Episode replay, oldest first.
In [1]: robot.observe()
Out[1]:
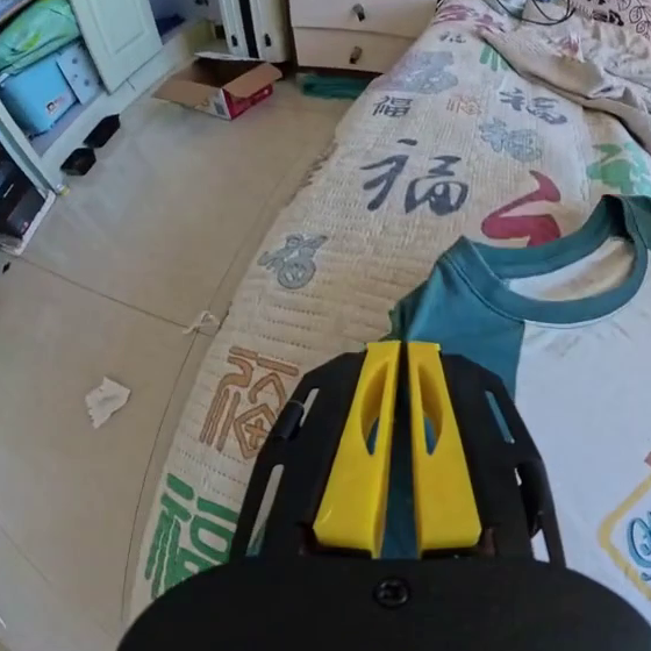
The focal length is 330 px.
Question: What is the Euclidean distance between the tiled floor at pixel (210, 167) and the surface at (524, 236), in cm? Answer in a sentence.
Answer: Going straight from the tiled floor at pixel (210, 167) to the surface at (524, 236) covers 105.4 cm.

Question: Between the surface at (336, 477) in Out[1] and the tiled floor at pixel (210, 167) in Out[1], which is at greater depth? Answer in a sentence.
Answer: In terms of distance to the camera, between the surface at (336, 477) in Out[1] and the tiled floor at pixel (210, 167) in Out[1] the larger belongs to the tiled floor at pixel (210, 167) in Out[1].

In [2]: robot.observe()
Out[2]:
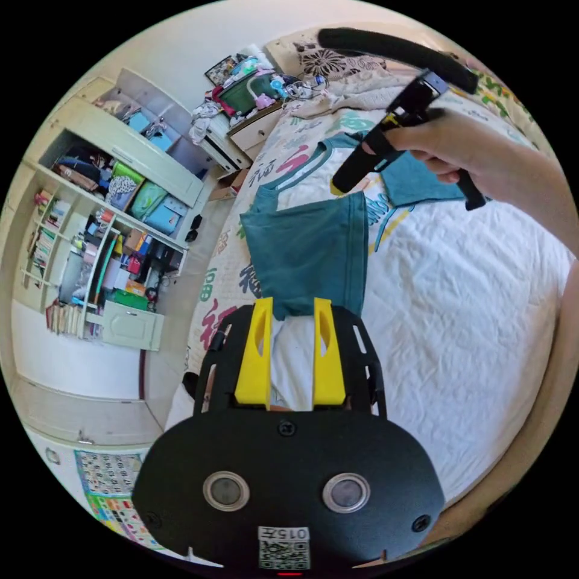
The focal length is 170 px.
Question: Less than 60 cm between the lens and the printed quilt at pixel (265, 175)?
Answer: yes

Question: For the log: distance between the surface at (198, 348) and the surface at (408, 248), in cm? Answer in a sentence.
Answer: distance from the surface at (198, 348) to the surface at (408, 248) is roughly 43.2 cm

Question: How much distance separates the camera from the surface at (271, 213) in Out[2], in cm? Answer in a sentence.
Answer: The depth of the surface at (271, 213) in Out[2] is 31.9 cm.

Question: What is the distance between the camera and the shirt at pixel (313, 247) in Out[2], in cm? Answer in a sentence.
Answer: The distance between the lens and the shirt at pixel (313, 247) in Out[2] is 24.6 cm.

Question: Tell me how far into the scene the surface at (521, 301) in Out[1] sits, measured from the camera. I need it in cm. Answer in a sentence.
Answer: The camera is separated from the surface at (521, 301) in Out[1] by 22.5 cm.

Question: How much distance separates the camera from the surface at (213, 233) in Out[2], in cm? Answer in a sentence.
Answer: The distance between the lens and the surface at (213, 233) in Out[2] is 143.1 cm.

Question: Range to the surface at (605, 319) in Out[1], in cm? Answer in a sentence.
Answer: The surface at (605, 319) in Out[1] sits 21.1 cm from the camera.

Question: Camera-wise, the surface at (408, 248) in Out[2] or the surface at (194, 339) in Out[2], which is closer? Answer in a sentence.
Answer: In the depth comparison of the surface at (408, 248) in Out[2] and the surface at (194, 339) in Out[2], the closer one is the surface at (408, 248) in Out[2].

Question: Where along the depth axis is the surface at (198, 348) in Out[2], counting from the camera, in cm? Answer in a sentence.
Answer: From the lens, the surface at (198, 348) in Out[2] is about 33.9 cm away.

